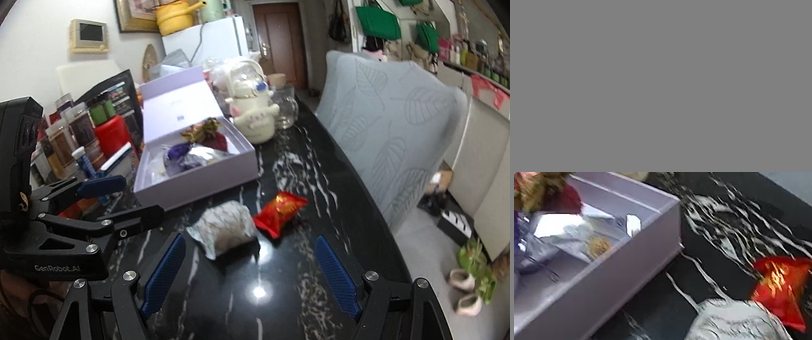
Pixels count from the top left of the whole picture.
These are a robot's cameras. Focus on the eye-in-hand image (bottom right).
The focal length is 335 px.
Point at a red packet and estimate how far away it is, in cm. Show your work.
Location: (780, 285)
Endpoints: (753, 289), (801, 294)
Span in the image = sqrt((801 - 753)^2 + (294 - 289)^2) = 48 px
True span ≈ 4.0 cm
Distance = focal length * true span / span in the image = 335 * 4.0 / 48 = 27.9 cm
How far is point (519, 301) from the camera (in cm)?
26.8
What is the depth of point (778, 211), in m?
0.393
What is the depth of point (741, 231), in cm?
35.9
